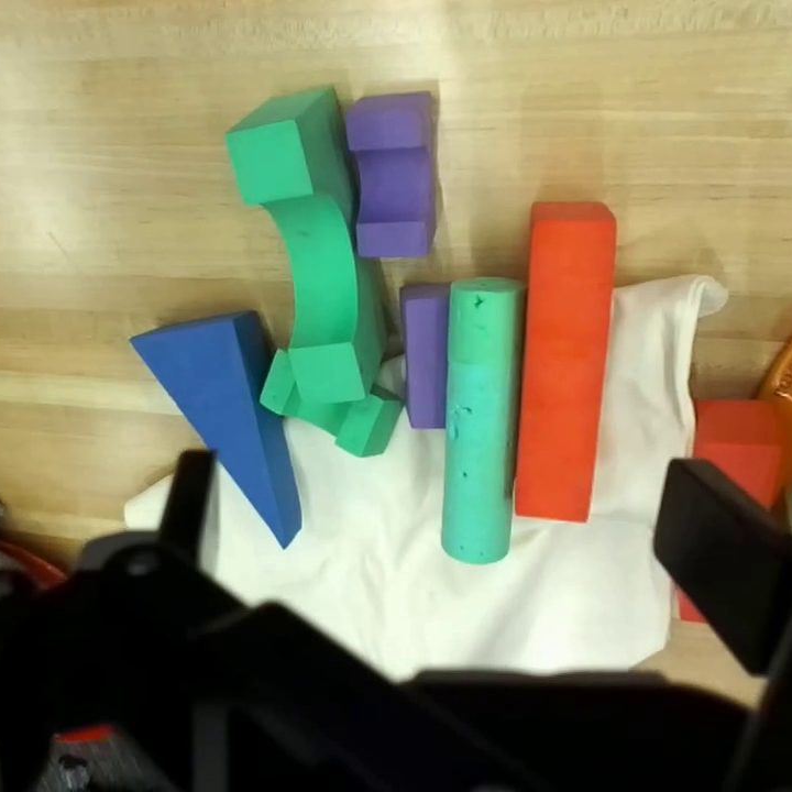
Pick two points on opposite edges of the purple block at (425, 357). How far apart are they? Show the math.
True span ≈ 8.2 cm
Edges: (425, 285), (425, 428)
Apparent span = 428 − 285 = 143 px
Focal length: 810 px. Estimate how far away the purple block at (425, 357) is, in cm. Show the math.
Depth = focal length × true span ÷ apparent span = 810 × 8.2 ÷ 143 = 46.4 cm
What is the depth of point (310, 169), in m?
0.37
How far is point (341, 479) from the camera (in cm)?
52.9
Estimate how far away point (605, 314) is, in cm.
37.8
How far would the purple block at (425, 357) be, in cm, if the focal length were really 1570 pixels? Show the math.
Depth = focal length × true span ÷ apparent span = 1570 × 8.2 ÷ 143 = 90.0 cm
